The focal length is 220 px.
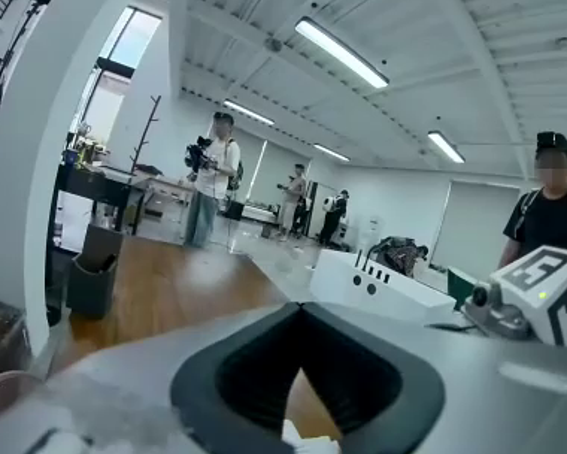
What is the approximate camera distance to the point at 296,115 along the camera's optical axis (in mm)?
4092

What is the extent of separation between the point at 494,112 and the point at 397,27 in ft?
5.663

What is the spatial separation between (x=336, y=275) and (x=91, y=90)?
6.348 m

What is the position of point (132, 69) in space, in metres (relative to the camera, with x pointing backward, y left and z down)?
(-4.004, 3.696, -3.585)

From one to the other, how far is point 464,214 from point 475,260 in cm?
86.8

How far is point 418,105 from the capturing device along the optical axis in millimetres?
2448

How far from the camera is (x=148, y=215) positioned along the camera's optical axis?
3351 millimetres

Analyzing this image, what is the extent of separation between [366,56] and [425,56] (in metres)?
0.637

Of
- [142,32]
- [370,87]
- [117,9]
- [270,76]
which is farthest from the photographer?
[142,32]

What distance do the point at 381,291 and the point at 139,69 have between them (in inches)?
239.06

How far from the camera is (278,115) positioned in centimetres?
404.7

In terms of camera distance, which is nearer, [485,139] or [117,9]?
[117,9]

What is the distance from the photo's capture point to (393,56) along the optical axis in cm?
176.3

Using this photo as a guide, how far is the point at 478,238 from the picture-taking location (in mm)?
3306

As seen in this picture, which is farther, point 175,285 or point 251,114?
point 251,114

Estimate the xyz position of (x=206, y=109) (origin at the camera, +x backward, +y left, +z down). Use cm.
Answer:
(-453.1, 177.6, -260.0)

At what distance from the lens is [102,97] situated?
12.937ft

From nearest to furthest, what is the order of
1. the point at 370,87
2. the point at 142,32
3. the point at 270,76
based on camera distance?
the point at 370,87 → the point at 270,76 → the point at 142,32

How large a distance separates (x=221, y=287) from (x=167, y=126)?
4.947 meters

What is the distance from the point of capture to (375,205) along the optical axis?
14.385 ft

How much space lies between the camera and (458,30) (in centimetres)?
99.0

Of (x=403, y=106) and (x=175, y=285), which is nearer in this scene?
(x=175, y=285)

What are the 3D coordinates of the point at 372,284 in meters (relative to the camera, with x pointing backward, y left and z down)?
(-2.054, -0.825, 0.558)
